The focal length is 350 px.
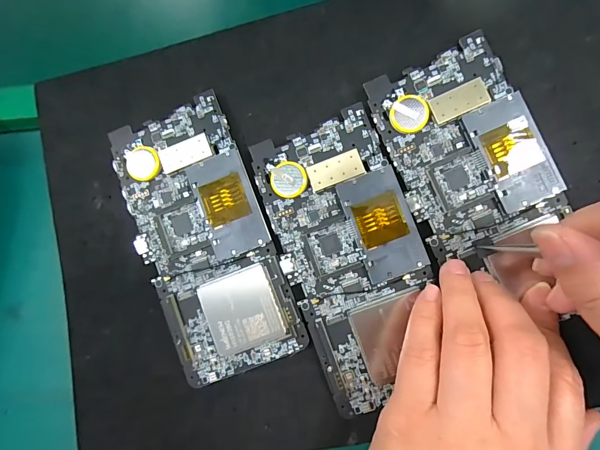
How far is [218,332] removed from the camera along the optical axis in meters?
0.19

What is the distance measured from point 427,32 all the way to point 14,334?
323 mm

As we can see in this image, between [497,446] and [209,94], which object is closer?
[497,446]

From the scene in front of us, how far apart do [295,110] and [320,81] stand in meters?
0.02

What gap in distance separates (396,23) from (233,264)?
0.17 meters

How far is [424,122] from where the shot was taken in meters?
0.18

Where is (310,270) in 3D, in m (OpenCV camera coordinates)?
(0.006, 0.025, 0.190)

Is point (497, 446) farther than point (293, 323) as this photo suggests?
No

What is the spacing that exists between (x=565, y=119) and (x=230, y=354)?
223 mm

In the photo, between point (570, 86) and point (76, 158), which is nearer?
point (570, 86)

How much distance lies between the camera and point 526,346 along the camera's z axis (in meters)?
0.13

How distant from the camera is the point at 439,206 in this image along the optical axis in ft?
0.60

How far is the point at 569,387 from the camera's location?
14.1 centimetres

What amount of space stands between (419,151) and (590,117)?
3.67 inches

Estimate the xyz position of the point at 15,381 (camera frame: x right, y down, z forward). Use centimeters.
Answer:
(-18.7, 10.3, 23.4)

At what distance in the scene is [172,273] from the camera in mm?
201

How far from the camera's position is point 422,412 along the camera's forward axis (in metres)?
0.14

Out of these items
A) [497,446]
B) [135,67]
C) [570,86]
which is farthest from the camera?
[135,67]

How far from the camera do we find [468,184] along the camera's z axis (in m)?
0.18

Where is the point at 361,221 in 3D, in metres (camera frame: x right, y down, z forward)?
(0.033, -0.002, 0.186)

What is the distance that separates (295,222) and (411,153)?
2.91 inches

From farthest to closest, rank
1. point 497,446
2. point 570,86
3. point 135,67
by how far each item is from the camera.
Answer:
point 135,67, point 570,86, point 497,446

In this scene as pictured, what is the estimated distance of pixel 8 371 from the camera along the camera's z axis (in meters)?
0.23
